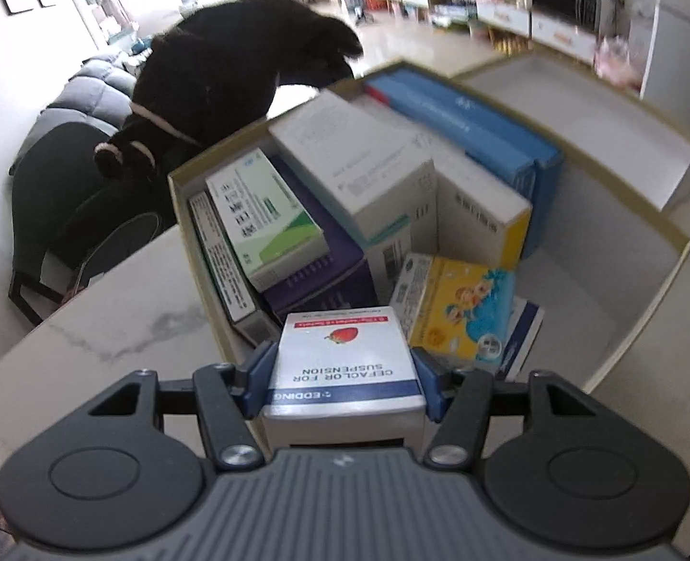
Can you measure the surface at column 53, row 171 to the surface at column 66, row 157?
Best guess: 58 millimeters.
Can you measure the surface at column 92, row 91 to the surface at column 611, row 183?
Best guess: 2148 millimeters.
Can you measure the surface at column 72, row 150 to the surface at column 422, row 35?
Best guess: 2625 millimeters.
Which is further off, the surface at column 546, row 24 or the surface at column 53, row 171?
The surface at column 546, row 24 is further away.
The surface at column 66, row 157 closer than the surface at column 92, row 91?
yes
How far back from the lens is the surface at column 72, row 150?
The surface at column 72, row 150 sits about 717 millimeters away.
